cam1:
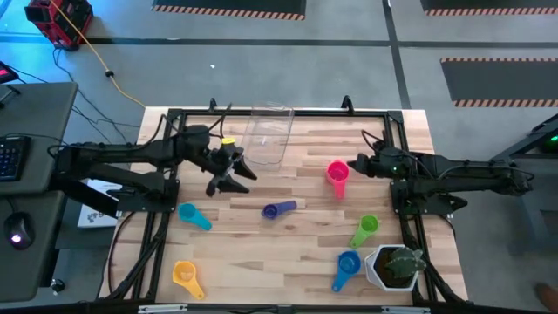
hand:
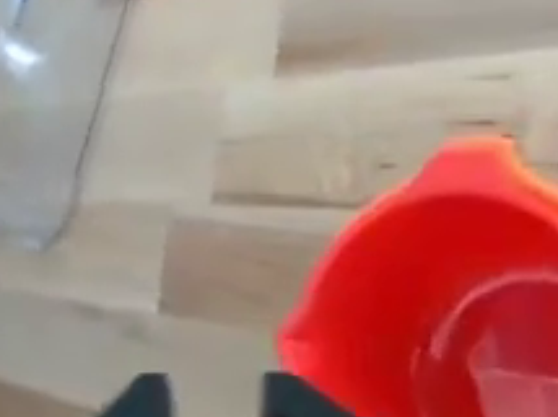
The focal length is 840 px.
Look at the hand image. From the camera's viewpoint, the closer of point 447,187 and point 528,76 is point 447,187.
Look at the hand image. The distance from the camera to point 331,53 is 0.297 meters.
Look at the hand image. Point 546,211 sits 0.183 meters from the camera.
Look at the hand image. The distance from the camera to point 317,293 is 0.213 meters.
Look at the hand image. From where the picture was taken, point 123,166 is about 0.357 meters away.
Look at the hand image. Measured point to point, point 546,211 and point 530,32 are 0.088 meters apart.
